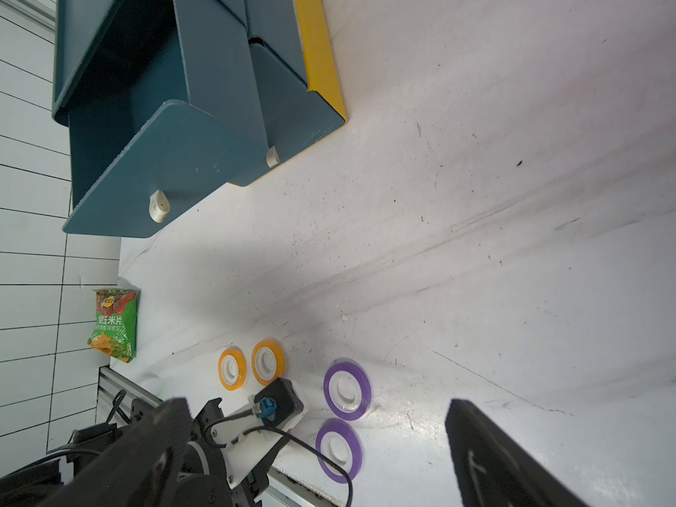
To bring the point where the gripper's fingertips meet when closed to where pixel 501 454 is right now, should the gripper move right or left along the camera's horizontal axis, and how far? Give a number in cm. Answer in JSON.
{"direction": "right", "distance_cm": 4.7}

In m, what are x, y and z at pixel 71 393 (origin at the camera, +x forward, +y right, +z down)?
(0.608, -0.613, 0.301)

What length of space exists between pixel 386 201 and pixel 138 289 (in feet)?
1.88

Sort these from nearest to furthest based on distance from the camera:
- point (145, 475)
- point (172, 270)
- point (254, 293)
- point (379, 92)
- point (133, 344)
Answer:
point (145, 475) → point (379, 92) → point (254, 293) → point (172, 270) → point (133, 344)

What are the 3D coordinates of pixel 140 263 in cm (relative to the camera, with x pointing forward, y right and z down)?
(59.4, -43.5, 1.9)

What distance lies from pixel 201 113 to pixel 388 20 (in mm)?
282

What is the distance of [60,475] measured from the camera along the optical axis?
0.16m

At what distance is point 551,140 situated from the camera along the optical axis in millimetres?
238

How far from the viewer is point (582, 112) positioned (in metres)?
0.23

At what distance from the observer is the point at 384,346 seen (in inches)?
11.58

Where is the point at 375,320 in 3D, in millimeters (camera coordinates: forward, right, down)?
(302, 38, 65)

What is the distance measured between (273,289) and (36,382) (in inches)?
24.41

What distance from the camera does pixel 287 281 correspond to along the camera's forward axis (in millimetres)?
369

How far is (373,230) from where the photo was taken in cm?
31.2

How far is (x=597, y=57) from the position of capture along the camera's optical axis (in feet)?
0.75

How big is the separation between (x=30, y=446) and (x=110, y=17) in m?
0.81

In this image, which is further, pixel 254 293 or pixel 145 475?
pixel 254 293

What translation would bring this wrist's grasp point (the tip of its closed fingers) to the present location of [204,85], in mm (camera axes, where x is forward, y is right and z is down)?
(55, -67, -136)

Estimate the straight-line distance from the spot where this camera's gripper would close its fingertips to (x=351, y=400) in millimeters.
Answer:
232

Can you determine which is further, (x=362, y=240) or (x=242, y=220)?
(x=242, y=220)

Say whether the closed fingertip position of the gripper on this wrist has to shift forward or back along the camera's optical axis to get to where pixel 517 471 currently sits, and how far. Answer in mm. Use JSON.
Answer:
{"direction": "back", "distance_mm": 26}

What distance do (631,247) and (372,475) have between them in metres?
0.28

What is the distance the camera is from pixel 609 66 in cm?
22.4

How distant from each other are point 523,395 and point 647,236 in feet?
0.44

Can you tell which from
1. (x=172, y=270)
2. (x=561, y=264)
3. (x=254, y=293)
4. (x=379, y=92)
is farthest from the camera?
(x=172, y=270)

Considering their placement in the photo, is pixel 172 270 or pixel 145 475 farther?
pixel 172 270

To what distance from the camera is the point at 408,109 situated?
303 mm
